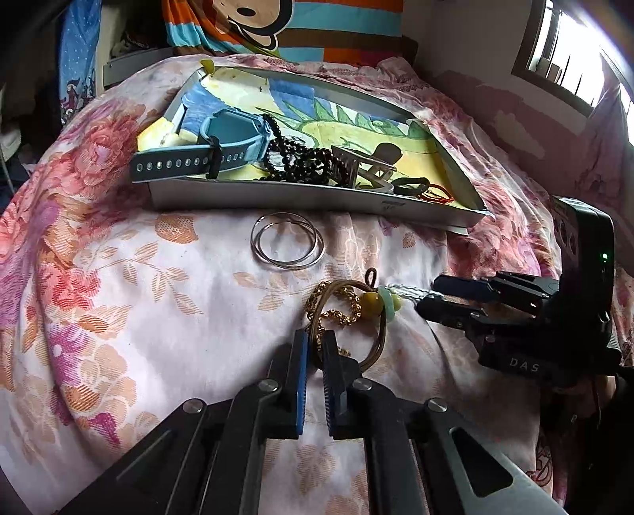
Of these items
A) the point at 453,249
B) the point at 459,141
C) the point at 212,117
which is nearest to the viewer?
the point at 212,117

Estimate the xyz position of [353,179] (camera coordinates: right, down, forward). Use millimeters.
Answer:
(30, -73, 172)

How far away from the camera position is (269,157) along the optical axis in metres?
0.19

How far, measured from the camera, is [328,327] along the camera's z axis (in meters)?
0.14

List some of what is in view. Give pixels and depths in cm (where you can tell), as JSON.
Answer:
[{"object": "brown hair tie", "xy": [378, 340]}, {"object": "blue watch", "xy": [230, 131], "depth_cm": 15.4}, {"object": "grey tray", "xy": [300, 197], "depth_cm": 16.3}, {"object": "gold chain", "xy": [337, 305]}]

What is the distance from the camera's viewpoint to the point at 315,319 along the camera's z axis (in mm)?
129

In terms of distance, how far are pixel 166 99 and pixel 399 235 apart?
32.2 cm

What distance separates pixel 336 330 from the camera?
0.14 meters

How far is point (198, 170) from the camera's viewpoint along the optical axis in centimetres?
12.3

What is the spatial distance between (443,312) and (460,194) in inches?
8.33

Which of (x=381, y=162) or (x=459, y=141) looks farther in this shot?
(x=459, y=141)

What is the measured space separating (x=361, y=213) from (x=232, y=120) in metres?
0.13

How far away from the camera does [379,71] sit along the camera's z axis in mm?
1034

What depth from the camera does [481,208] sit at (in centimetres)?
24.3

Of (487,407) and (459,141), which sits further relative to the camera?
(459,141)

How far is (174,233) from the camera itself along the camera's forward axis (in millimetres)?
133

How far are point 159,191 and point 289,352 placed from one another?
4.92 inches

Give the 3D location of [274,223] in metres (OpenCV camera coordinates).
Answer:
(-0.027, -0.037, 0.170)
